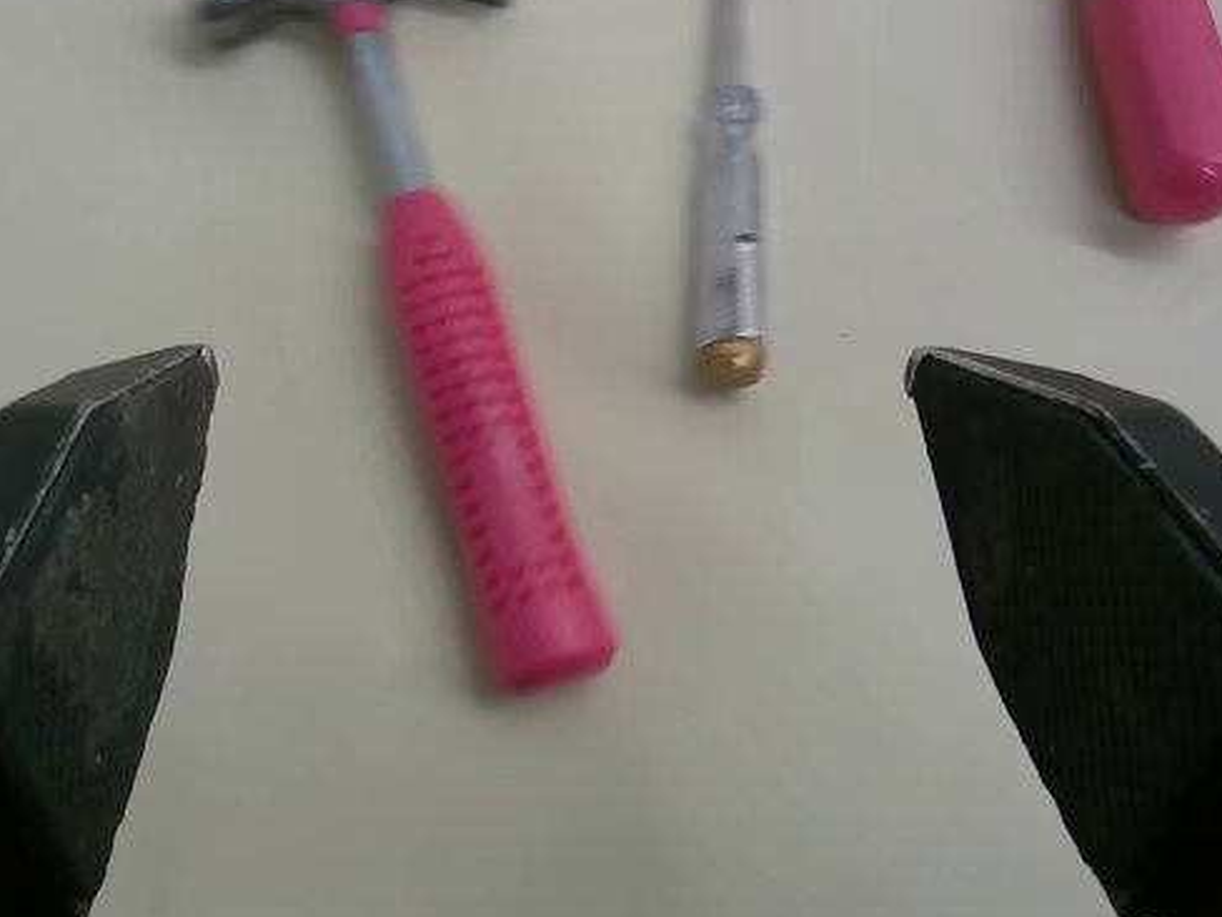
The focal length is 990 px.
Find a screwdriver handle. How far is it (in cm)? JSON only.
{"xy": [542, 610], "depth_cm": 17.2}
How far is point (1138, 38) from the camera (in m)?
0.222
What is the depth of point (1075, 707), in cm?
7.1
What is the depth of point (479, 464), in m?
0.186
